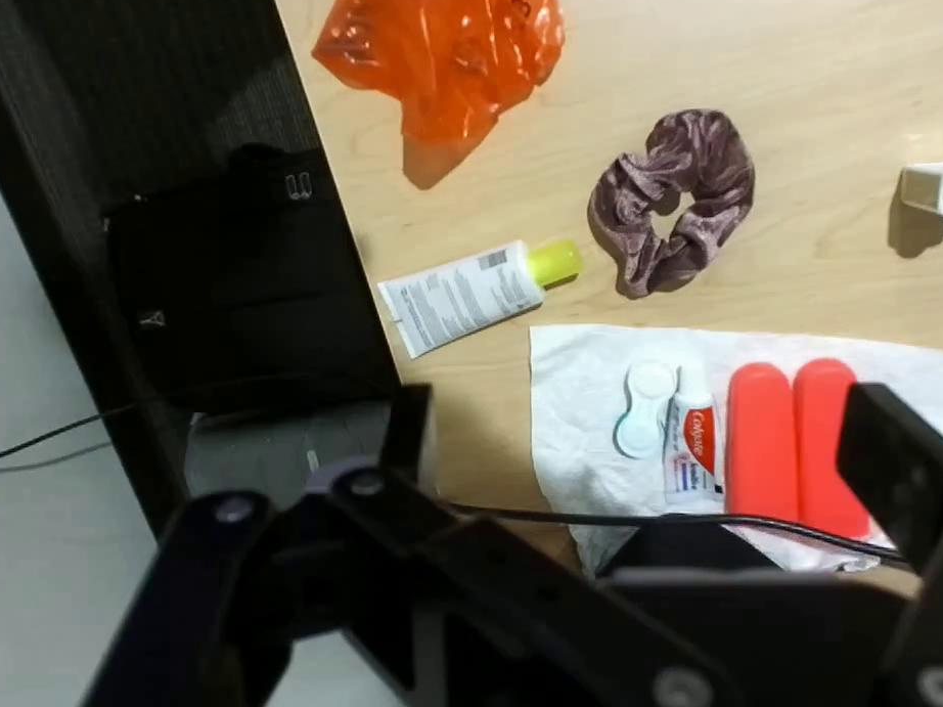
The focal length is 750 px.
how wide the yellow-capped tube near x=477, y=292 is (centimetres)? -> 4.4
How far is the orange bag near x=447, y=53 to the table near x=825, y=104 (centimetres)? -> 21.5
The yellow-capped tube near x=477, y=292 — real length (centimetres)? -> 12.6
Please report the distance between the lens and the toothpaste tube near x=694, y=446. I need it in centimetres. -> 47.8
